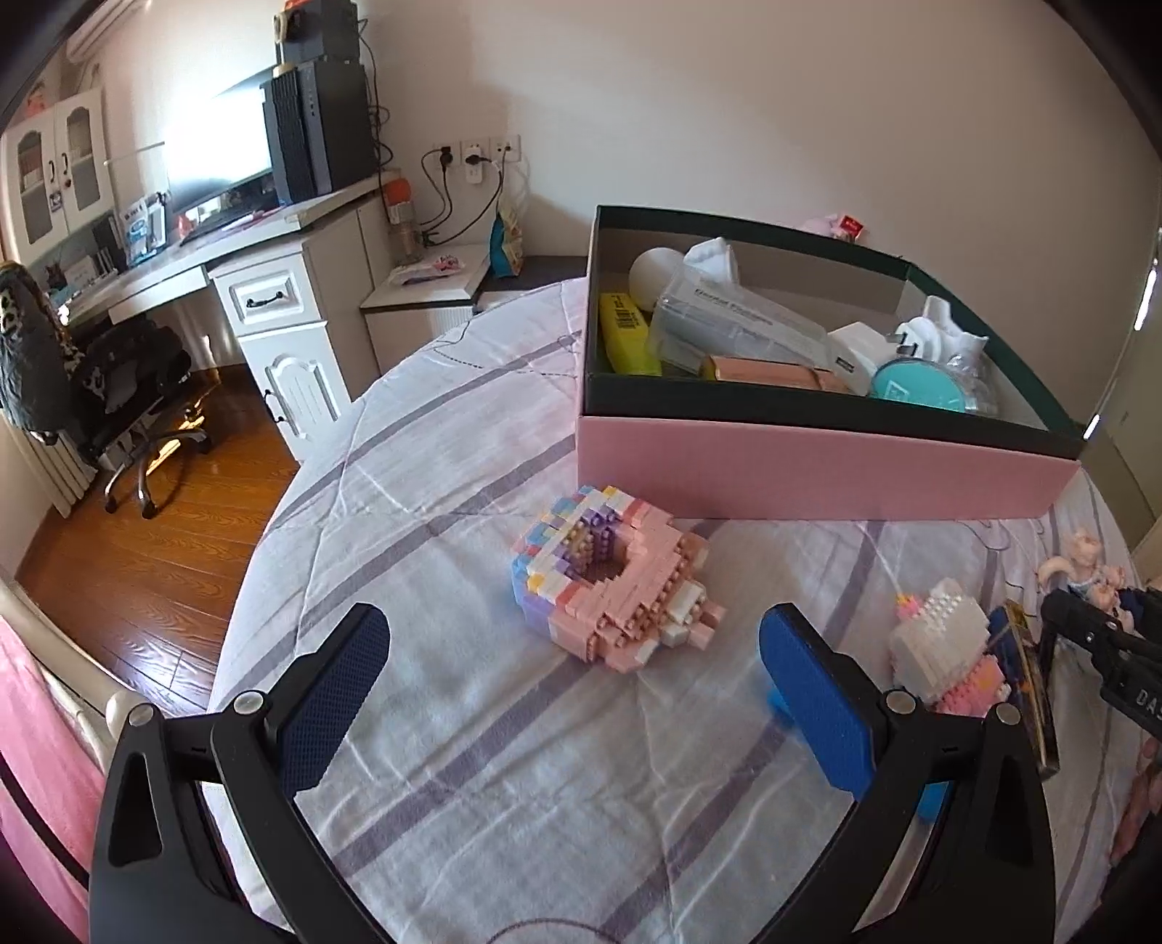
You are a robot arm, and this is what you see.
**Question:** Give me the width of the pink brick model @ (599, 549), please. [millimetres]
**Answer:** About 61 mm

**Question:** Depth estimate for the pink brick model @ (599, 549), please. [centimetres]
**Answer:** About 14.1 cm

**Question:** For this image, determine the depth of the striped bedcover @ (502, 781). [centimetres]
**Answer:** About 9.8 cm

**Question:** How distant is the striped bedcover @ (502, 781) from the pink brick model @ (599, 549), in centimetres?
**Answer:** About 7.7 cm

